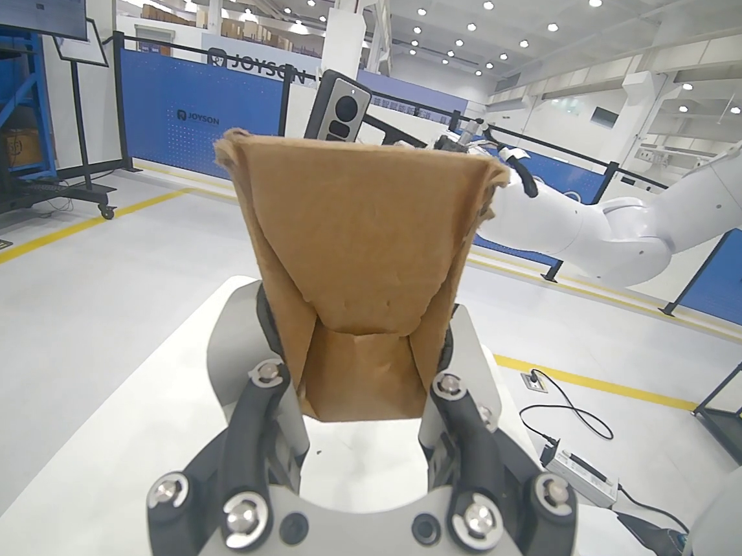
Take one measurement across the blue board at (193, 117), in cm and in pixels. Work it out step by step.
Physical span ≈ 91.8 cm
Endpoints: (183, 168), (205, 64)
Span in the image = √((205 − 183)² + (168 − 64)²) = 106 px
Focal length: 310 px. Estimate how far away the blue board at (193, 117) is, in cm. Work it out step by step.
Distance from the camera = focal length × physical span / span in the image = 310 × 91.8 / 106 = 268.5 cm
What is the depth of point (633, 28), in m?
3.789
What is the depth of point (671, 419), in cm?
162.5
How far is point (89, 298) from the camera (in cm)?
133.4
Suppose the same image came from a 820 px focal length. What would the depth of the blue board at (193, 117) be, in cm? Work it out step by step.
Distance from the camera = focal length × physical span / span in the image = 820 × 91.8 / 106 = 710.2 cm
